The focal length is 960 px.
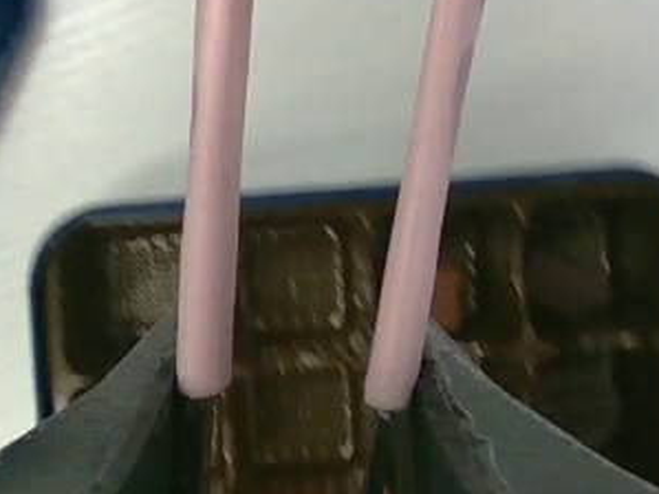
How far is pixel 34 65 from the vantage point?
304 millimetres

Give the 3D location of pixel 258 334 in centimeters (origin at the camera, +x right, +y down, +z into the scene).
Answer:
(-2.0, 2.5, 27.1)

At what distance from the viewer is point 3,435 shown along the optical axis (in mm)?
308

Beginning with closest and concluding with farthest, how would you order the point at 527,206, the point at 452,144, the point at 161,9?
the point at 452,144, the point at 527,206, the point at 161,9

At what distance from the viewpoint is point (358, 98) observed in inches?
12.28

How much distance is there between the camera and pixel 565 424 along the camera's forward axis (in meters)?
0.28

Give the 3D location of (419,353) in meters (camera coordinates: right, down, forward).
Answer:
(0.011, 0.013, 0.116)

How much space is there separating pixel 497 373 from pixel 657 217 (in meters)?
0.06

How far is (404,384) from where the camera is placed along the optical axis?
11.5 centimetres

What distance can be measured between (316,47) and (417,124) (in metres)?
0.20

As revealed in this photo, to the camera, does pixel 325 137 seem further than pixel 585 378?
Yes

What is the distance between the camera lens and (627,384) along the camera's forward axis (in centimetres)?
27.7

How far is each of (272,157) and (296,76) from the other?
0.091 ft

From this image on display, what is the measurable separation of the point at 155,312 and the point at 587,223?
12.3 centimetres

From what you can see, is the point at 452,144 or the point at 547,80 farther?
the point at 547,80

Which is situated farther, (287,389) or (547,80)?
(547,80)

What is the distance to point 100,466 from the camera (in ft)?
0.28

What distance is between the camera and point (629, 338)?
274 millimetres

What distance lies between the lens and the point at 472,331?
0.28m

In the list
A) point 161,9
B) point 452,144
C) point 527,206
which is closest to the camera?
point 452,144

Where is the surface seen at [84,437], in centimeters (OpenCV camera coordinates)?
(-2.4, 1.9, 9.3)

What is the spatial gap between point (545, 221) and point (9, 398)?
0.18 metres

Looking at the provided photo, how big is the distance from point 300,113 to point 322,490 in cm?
11.9
